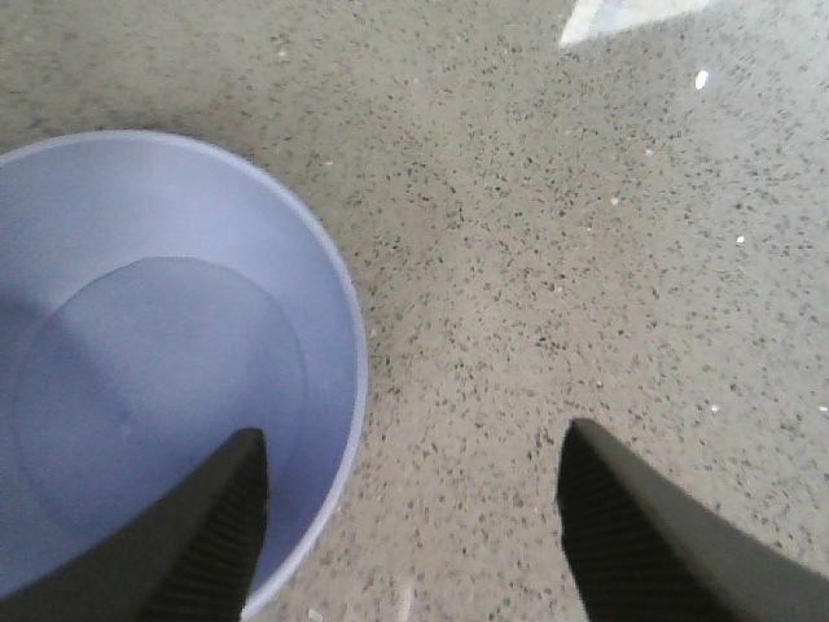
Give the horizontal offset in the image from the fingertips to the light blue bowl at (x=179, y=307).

0.092 meters left

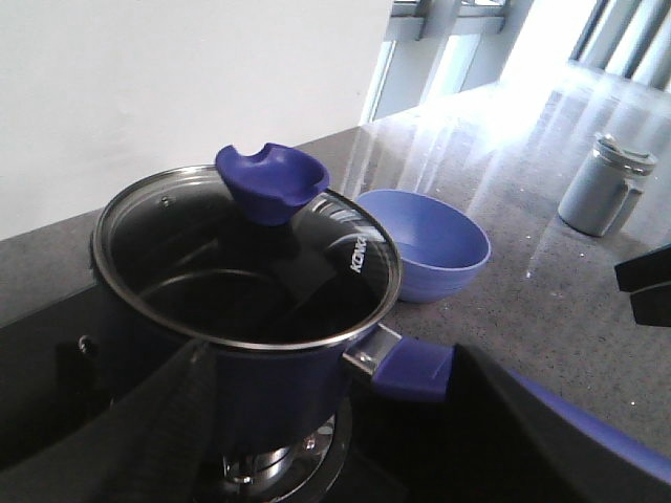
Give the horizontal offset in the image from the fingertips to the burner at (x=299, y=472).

0.021 meters left

